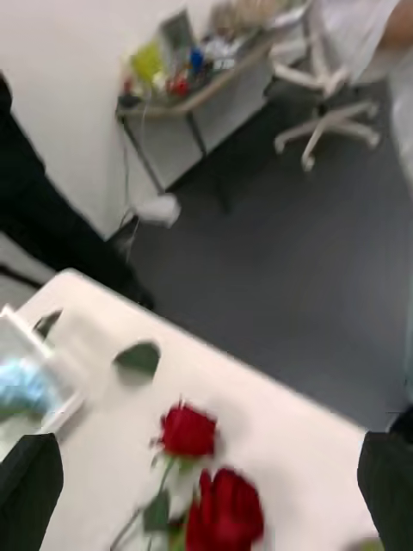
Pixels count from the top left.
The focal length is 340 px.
In Hebrew reading order, which of the broad leaf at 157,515 or the red flower at 227,511 would be read last?
1) the broad leaf 2) the red flower

1)

From the viewpoint of someone facing the lens, which side is the red flower at 227,511 on when compared to the broad leaf, right or left?
1) right 2) left

2)

